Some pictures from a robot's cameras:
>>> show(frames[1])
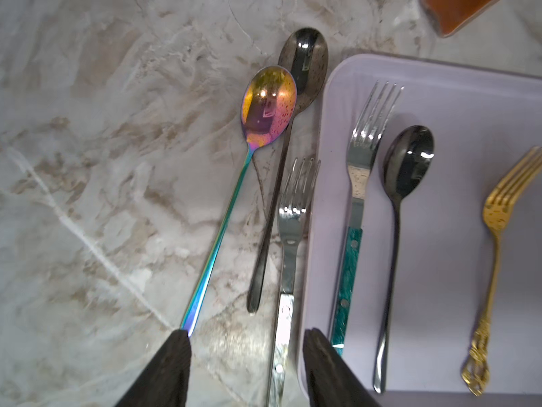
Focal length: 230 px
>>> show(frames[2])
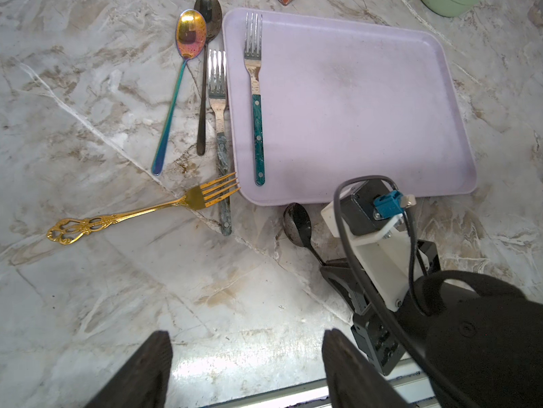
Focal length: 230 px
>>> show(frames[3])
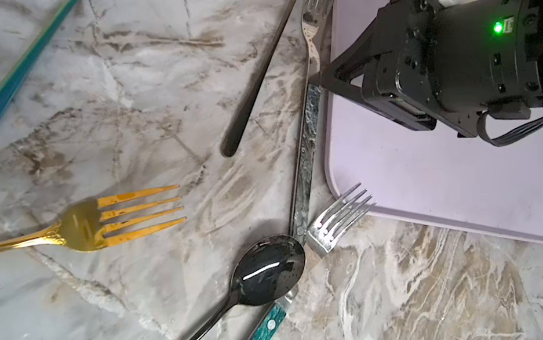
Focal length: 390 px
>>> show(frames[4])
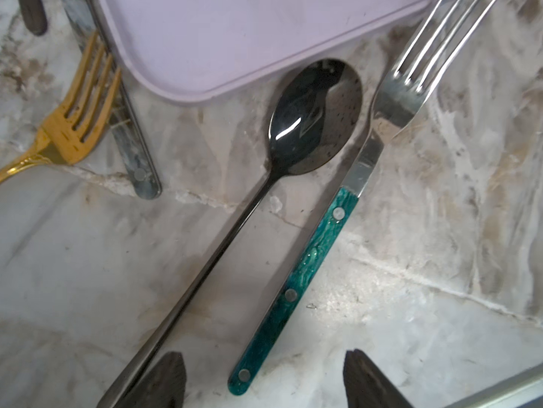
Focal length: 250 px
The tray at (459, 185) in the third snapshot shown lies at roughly 14.8 inches from the camera.
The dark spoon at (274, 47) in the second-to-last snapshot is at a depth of 11.6 inches.
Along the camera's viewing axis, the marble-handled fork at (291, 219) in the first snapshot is 7.6 inches out.
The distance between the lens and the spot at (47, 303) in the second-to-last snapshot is 8.3 inches.
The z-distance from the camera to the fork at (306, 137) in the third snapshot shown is 11.7 inches.
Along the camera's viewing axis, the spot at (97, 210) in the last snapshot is 5.2 inches out.
